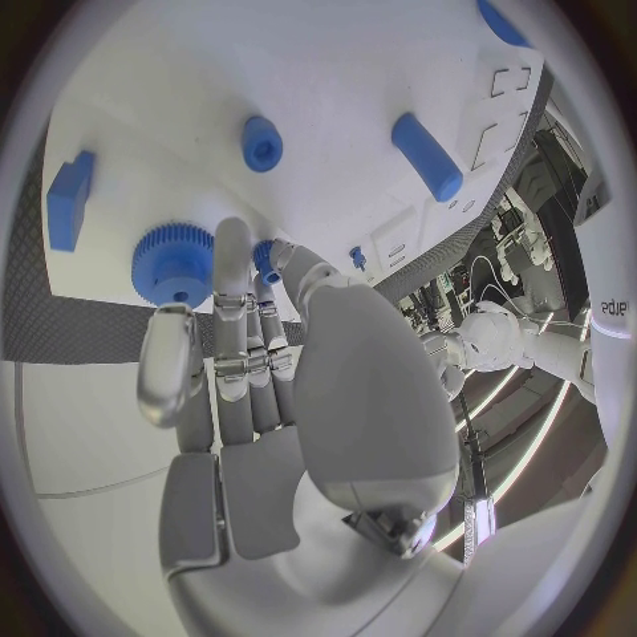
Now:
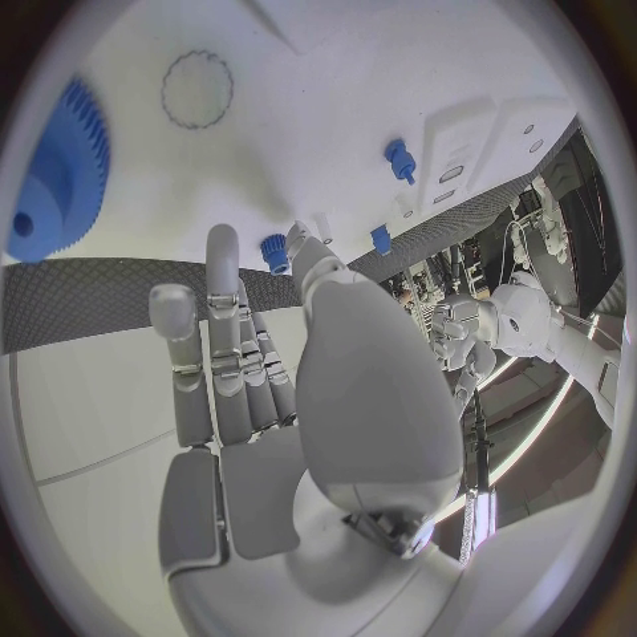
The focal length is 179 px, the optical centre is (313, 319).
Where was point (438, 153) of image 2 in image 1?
[382, 245]
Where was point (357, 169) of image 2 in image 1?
[333, 265]
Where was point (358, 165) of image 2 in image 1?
[334, 263]
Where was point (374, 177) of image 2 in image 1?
[345, 265]
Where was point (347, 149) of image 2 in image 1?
[326, 259]
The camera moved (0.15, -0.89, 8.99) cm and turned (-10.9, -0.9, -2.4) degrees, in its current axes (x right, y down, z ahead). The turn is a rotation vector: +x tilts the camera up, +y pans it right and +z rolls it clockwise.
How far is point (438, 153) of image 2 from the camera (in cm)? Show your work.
Same point in image 1: (382, 245)
Lens distortion: too large to triangulate
Depth by eye ≈ 8.4 cm
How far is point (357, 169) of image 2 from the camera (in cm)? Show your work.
Same point in image 1: (333, 265)
Lens distortion: too large to triangulate
Depth by eye ≈ 9.5 cm
